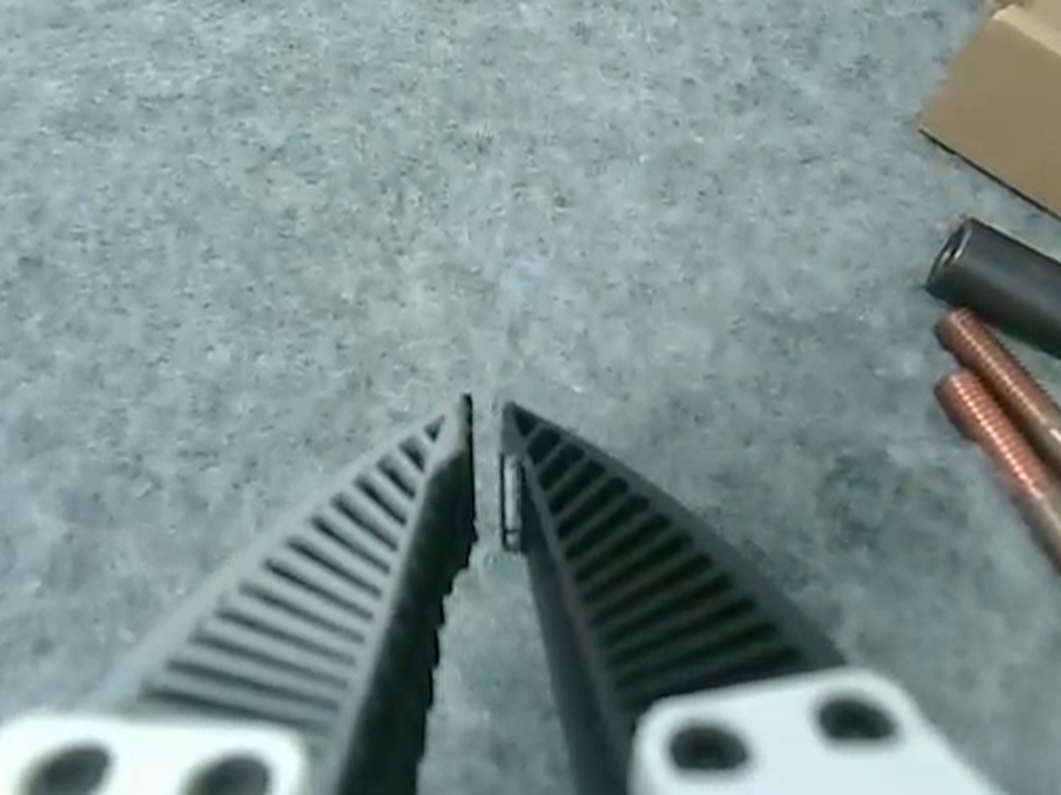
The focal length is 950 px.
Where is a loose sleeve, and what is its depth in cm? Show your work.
Pixel: (1019, 287)
Endpoints: (1004, 332), (1043, 253)
Size in the image = √((1043 − 1004)² + (332 − 253)²) = 88 px
True size ≈ 1.7 cm
Distance from the camera = focal length × true size / size in the image = 950 × 1.7 / 88 = 18.4 cm
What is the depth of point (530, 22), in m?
0.221
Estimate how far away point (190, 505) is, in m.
0.167
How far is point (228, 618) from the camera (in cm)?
8.8
